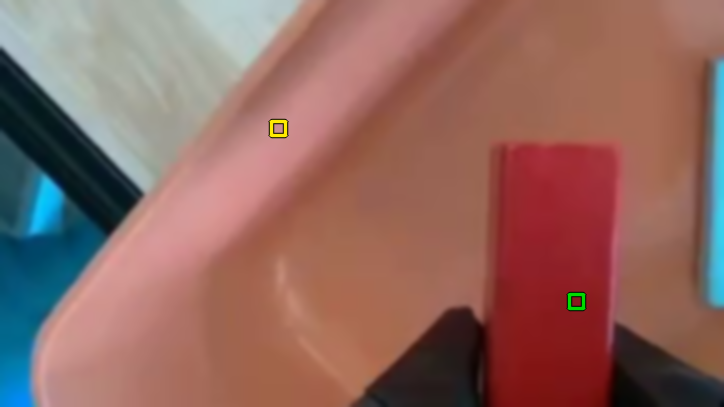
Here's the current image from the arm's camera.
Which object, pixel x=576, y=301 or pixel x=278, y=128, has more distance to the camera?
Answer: pixel x=278, y=128
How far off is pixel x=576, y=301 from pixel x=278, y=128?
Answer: about 71 millimetres
